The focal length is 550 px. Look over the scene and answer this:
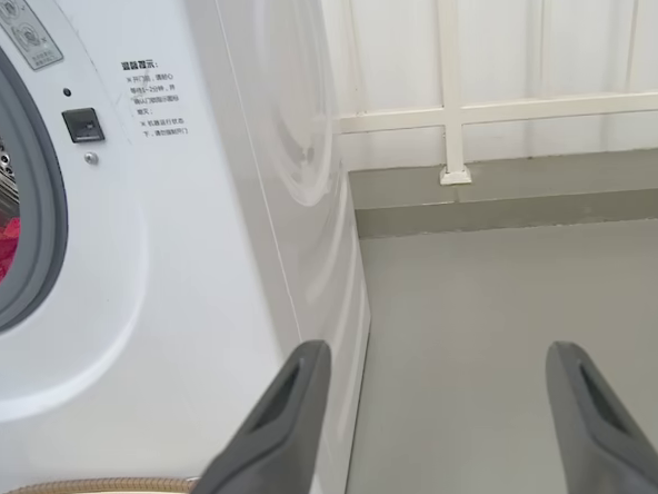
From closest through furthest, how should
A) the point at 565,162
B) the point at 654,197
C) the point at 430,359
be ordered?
the point at 430,359, the point at 654,197, the point at 565,162

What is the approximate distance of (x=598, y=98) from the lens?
1.268m

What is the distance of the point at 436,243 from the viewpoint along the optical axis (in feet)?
4.161

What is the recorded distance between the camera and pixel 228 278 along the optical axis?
43.9cm

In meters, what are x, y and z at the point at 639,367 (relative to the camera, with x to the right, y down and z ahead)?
(0.474, 0.182, 0.761)

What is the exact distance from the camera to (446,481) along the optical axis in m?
0.649

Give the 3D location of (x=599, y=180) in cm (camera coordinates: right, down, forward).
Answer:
(64.9, -16.5, 126.1)

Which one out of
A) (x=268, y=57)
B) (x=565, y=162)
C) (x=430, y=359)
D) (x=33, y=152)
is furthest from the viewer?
(x=565, y=162)

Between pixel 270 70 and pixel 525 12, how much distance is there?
3.270ft

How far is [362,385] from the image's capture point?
0.846 meters

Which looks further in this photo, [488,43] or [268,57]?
[488,43]

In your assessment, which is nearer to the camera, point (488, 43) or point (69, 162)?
point (69, 162)

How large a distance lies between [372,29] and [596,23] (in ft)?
1.722

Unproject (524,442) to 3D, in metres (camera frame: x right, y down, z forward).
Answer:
(0.258, 0.261, 0.679)

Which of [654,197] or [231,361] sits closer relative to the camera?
[231,361]

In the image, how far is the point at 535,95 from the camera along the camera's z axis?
134.5cm

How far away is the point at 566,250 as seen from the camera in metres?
1.121

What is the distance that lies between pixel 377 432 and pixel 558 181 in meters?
0.843

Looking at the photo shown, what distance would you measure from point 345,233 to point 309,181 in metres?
0.194

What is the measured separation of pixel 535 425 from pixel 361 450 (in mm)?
243

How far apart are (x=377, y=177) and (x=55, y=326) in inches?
42.67

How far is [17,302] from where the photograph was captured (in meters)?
0.500

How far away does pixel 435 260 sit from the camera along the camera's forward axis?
1187 millimetres
